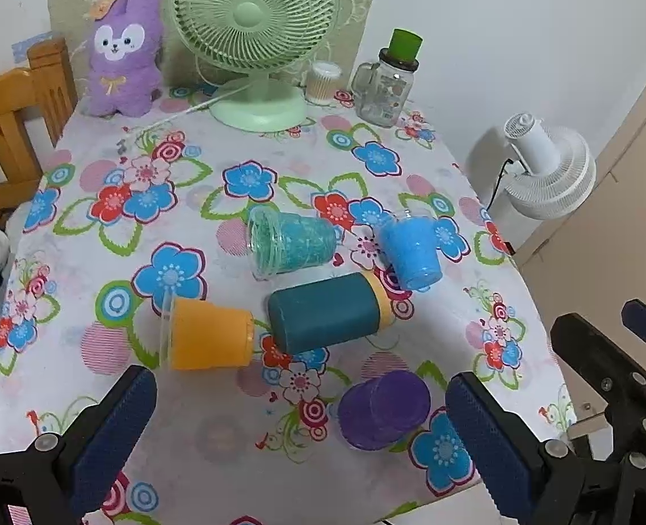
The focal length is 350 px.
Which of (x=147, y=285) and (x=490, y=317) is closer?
(x=147, y=285)

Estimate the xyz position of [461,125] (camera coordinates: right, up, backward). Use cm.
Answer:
(37.7, 36.7, -83.8)

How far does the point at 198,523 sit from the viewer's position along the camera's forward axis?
225 millimetres

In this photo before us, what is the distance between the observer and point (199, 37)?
36.2cm

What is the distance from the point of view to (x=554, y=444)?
65 millimetres

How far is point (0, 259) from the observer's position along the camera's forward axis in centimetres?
43.5

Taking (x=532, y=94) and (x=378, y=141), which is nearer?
(x=378, y=141)

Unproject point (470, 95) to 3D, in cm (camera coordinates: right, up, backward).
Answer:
(38.0, 42.1, -75.4)

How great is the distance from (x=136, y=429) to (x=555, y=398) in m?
0.495

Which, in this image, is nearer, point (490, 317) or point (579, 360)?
point (579, 360)

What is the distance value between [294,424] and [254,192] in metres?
0.294

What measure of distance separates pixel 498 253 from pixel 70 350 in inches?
22.89

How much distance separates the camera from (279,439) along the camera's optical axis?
289 mm

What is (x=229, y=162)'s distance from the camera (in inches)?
18.71

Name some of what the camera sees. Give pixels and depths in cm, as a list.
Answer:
- white floor fan (548, 171): 73.2 cm
- purple cup (384, 410): 24.9 cm
- flowered table (205, 441): 27.0 cm
- green desk fan (253, 26): 34.5 cm
- small jar (322, 82): 57.9 cm
- teal glitter cup (290, 242): 34.2 cm

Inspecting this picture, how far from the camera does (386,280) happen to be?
0.415 meters

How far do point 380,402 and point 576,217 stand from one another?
1.362 m

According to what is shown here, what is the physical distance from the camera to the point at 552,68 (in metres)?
0.699
